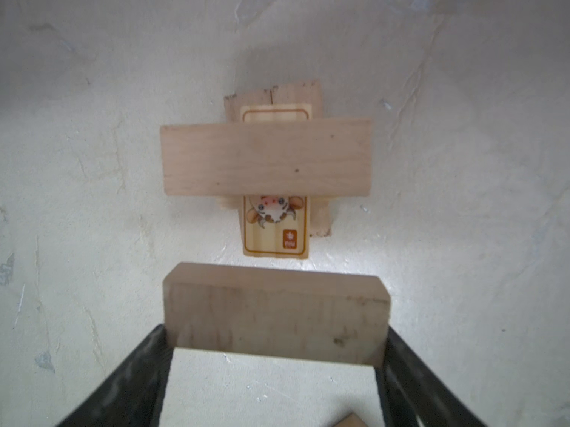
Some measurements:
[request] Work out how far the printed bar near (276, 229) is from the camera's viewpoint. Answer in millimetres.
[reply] Around 107 mm.
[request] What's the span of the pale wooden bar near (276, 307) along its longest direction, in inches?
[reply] Somewhere around 2.9 in.
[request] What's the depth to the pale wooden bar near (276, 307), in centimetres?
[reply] Roughly 8.4 cm.
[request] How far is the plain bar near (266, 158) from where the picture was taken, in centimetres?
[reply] Roughly 8.9 cm from the viewpoint.
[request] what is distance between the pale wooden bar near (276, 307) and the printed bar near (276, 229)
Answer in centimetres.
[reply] Close to 3.1 cm.
